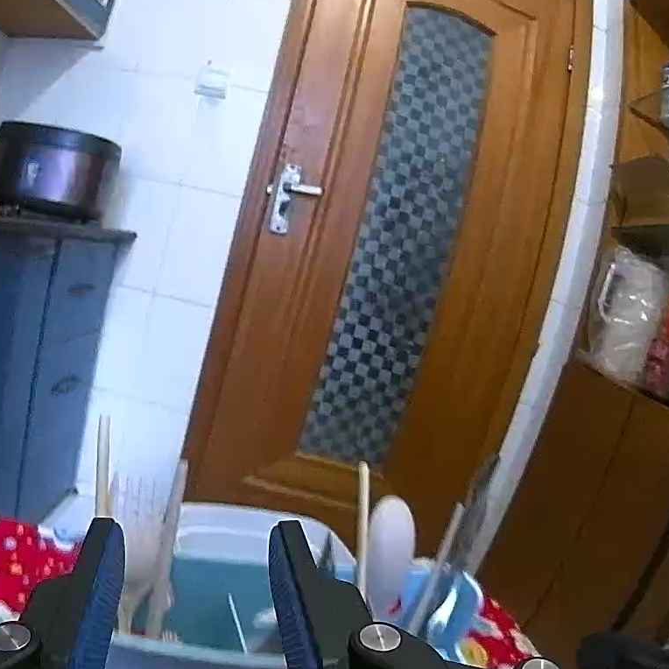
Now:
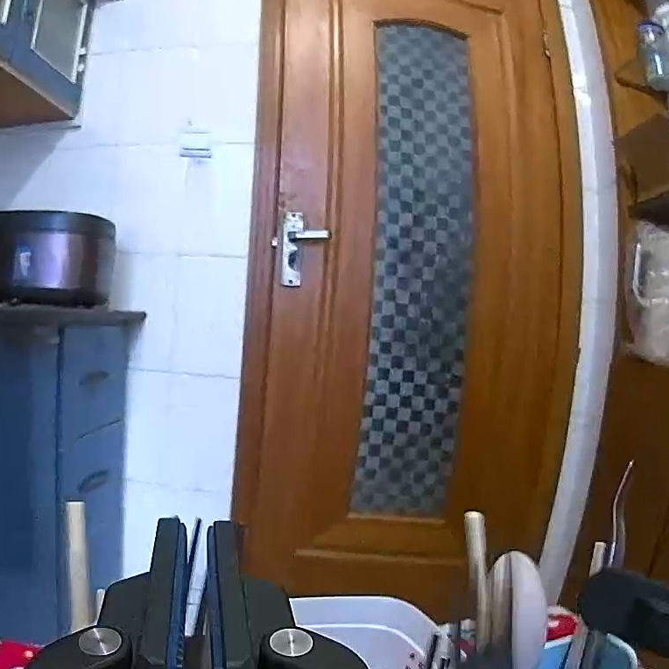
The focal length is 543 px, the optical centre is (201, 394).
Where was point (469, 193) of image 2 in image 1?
[463, 179]
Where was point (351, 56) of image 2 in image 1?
[378, 29]
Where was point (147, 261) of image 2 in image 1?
[146, 185]
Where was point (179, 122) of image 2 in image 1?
[199, 60]
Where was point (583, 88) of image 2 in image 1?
[597, 108]
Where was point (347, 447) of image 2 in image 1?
[304, 391]
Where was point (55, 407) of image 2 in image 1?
[42, 313]
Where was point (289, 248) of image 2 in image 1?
[282, 197]
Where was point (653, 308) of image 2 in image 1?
[614, 326]
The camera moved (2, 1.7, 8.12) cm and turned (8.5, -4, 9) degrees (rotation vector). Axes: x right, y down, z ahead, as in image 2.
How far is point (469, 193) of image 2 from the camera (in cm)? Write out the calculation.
Same point in image 1: (463, 179)
Lens distortion: too large to triangulate
Estimated depth ≈ 114.6 cm
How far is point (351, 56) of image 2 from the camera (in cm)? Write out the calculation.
Same point in image 1: (378, 29)
Lens distortion: too large to triangulate
Estimated depth ≈ 114.0 cm
